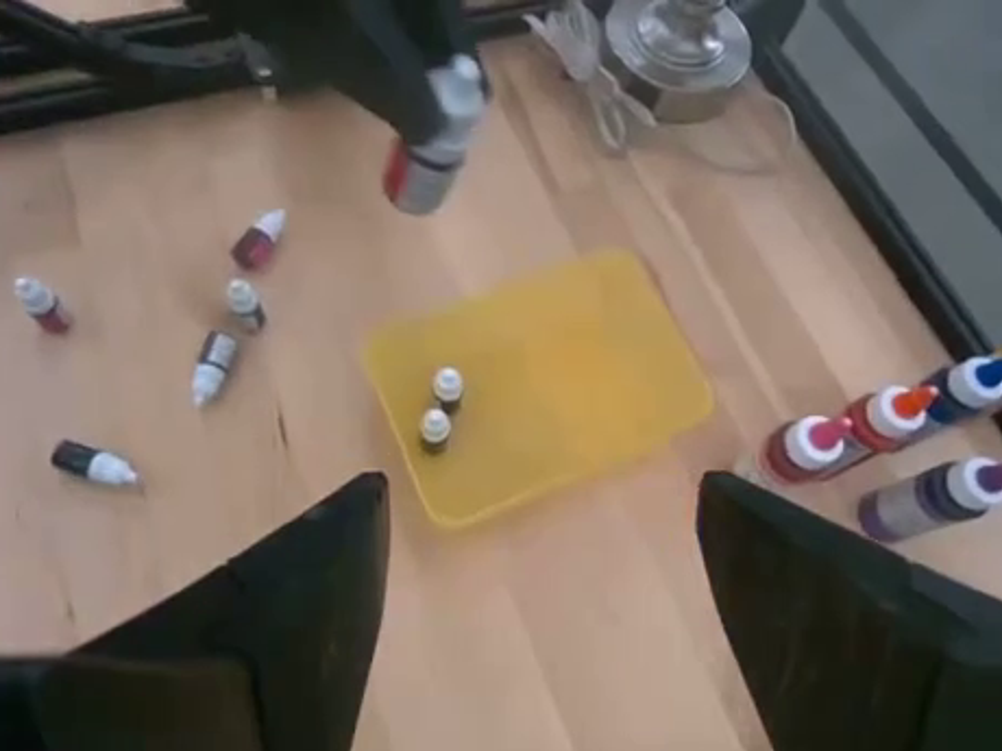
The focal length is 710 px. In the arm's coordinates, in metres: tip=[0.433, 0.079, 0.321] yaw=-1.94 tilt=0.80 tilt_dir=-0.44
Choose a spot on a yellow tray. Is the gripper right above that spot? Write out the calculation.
Yellow tray: pixel (547, 390)
Going straight down, the gripper lands at: (472, 664)
Gap right in the image ≈ 0.049 m
Gap up in the image ≈ 0.175 m
Image right, in the arm's axes = (cos(yaw), sin(yaw)) = (cos(-1.94), sin(-1.94)) = (-0.361, -0.933)
Image up, in the arm's axes = (-sin(yaw), cos(yaw)) = (0.933, -0.361)
Move = gap right × image right + gap up × image up = 0.049 × (-0.361, -0.933) + 0.175 × (0.933, -0.361) = (0.146, -0.109) m
Target = tip + move = (0.433, 0.079) + (0.146, -0.109) = (0.579, -0.030) m
Length of the move = √(0.146² + (-0.109)²) = 0.182 m
Lined up (within 0.02 m)? 0.182 ≥ 0.02, so no
